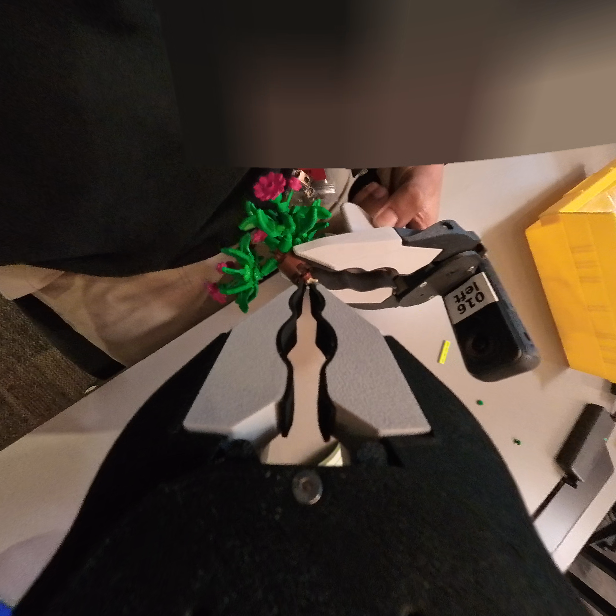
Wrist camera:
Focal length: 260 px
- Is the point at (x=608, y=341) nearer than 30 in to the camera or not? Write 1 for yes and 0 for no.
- 1
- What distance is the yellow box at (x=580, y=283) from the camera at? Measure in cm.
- approximately 36.4 cm
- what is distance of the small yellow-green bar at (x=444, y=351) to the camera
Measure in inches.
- approximately 14.0 in
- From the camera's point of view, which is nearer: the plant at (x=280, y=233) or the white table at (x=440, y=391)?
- the white table
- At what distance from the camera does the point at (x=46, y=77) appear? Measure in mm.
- approximately 136 mm
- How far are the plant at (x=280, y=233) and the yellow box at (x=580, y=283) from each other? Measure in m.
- approximately 0.458 m
